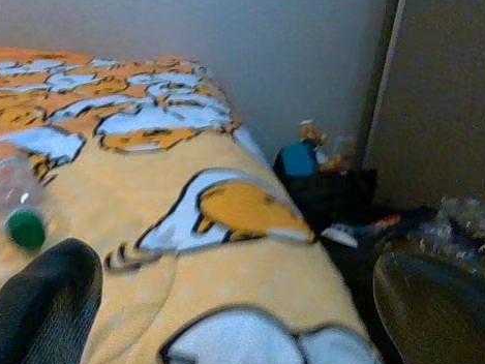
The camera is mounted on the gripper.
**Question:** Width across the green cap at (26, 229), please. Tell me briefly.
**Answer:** Probably around 3.3 cm.

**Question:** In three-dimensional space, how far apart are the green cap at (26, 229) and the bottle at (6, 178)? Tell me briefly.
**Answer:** Estimated: 8.6 cm.

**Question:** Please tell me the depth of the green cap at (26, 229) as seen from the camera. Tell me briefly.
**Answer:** Roughly 31.6 cm from the viewpoint.

